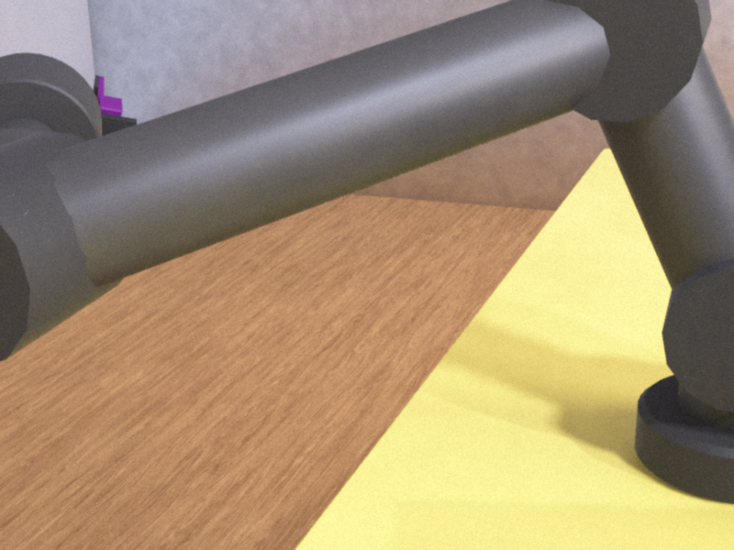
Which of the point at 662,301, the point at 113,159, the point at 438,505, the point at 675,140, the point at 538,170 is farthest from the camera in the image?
the point at 538,170

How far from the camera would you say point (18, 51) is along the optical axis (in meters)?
4.03

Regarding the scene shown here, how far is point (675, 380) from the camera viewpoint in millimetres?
712

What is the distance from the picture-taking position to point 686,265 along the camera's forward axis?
0.63 m

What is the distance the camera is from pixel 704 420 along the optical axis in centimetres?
65.6

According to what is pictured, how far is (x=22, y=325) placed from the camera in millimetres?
477

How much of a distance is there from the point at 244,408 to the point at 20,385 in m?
0.58

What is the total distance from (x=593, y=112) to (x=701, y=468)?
21.2 cm

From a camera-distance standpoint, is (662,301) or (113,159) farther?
(662,301)

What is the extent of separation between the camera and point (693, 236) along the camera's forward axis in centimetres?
61.8

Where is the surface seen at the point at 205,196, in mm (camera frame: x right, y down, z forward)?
(-74, -36, 520)

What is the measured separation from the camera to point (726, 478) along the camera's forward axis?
2.075ft

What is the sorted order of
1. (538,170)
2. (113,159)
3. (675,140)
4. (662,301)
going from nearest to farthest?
(113,159)
(675,140)
(662,301)
(538,170)

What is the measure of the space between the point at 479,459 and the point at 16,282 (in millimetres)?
329

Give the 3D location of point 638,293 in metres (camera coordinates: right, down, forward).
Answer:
(0.228, 0.016, 0.951)

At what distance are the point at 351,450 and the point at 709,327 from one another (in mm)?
1868

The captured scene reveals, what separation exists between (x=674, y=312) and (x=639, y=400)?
0.09m

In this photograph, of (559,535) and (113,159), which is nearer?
(113,159)

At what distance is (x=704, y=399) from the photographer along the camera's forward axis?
632 millimetres

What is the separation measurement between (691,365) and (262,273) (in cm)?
291.2

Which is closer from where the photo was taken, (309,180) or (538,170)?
(309,180)

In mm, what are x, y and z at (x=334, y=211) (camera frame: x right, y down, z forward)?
(-118, -232, 4104)

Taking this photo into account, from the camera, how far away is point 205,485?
7.586 feet
